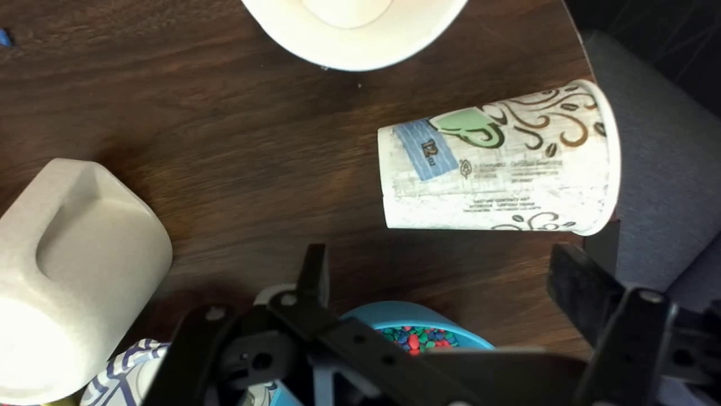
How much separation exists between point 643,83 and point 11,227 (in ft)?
3.538

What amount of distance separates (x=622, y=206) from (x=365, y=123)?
0.955m

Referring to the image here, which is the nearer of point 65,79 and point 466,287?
point 65,79

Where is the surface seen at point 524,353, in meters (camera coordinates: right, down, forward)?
(0.038, 0.035, 0.097)

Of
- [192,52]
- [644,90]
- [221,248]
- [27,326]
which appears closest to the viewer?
[27,326]

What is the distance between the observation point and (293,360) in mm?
116

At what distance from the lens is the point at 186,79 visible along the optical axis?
0.814ft

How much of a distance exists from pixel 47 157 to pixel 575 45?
336mm

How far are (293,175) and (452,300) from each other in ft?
0.508

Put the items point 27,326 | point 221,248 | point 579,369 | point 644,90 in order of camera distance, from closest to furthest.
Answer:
point 579,369 → point 27,326 → point 221,248 → point 644,90

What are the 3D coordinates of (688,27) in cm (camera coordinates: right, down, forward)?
(70.3, -38.6, 89.4)

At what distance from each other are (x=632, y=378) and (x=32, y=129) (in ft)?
1.047

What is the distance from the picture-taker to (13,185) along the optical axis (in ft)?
0.879

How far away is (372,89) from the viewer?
0.256m

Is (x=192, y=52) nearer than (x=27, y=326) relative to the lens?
No

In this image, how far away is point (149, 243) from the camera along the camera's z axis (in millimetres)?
265

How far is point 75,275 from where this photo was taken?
0.205m

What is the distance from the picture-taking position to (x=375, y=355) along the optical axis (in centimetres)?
8.7

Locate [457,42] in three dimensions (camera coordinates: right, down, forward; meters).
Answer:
(0.057, -0.098, 0.247)

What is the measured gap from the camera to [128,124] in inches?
10.11

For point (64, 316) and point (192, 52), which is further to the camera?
point (192, 52)

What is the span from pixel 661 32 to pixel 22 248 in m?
1.143

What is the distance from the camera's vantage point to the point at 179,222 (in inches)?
11.24
